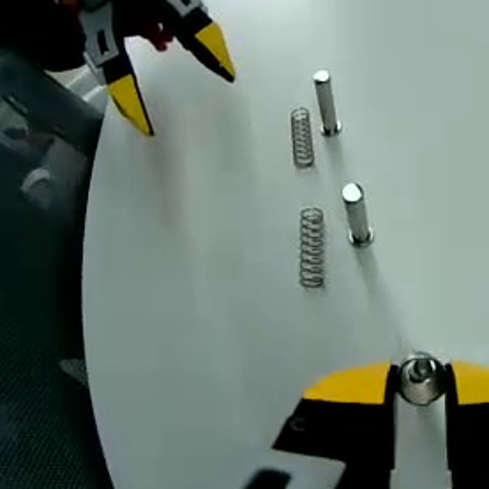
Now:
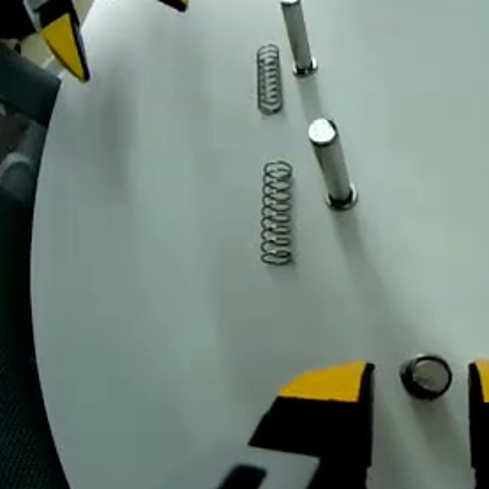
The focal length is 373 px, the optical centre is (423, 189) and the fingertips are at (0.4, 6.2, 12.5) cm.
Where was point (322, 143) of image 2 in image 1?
[351, 202]
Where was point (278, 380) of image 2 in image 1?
[305, 382]
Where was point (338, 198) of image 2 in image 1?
[359, 238]
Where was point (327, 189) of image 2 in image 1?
[351, 231]
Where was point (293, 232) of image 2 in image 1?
[324, 263]
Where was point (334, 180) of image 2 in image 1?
[359, 226]
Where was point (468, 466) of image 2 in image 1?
[448, 469]
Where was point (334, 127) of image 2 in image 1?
[361, 189]
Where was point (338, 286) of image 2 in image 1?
[360, 306]
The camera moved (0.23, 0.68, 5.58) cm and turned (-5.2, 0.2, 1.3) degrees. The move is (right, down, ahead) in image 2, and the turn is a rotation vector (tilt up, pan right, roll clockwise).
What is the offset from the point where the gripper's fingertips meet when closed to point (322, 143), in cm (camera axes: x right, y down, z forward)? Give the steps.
In image 1: (351, 202)
Lens distortion: too large to triangulate
Depth ≈ 13.9 cm
Right of the camera = (x - centre x) · depth / focal length = (322 - 423) · 13.9 / 373 = -3.8 cm
Down from the camera = (y - centre y) · depth / focal length = (143 - 189) · 13.9 / 373 = -1.7 cm
Offset = (right, down, depth) - fingertips = (-3.8, -1.7, 13.9) - (0.4, 6.2, 12.5) = (-4.2, -7.9, 1.4) cm
If I closed now, would that point be between the fingertips? no
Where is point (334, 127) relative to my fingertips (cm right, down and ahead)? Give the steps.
In image 1: (361, 189)
Lens distortion: small
With the camera's turn undone = (361, 189) rotated by (5.2, -0.2, -1.3) degrees = (359, 156)
Parallax in y = 156 - 127 = 29 px
Pixels from centre = 156 - 189 = -33 px
Depth = (focal length · move down - pixels from centre · move ahead) / parallax = (373 · 0.68 - (-33) · 5.58) / 29 = (253.64 - (-184.14)) / 29 = 437.78 / 29 = 15.1 cm
Right of the camera = (x - centre x) · depth / focal length = (334 - 423) · 15.1 / 373 = -3.6 cm
Down from the camera = (y - centre y) · depth / focal length = (127 - 189) · 15.1 / 373 = -2.5 cm
Offset = (right, down, depth) - fingertips = (-3.6, -2.5, 15.1) - (0.4, 6.2, 12.5) = (-4.0, -8.7, 2.6) cm
If I closed now, would that point be between the fingertips? no
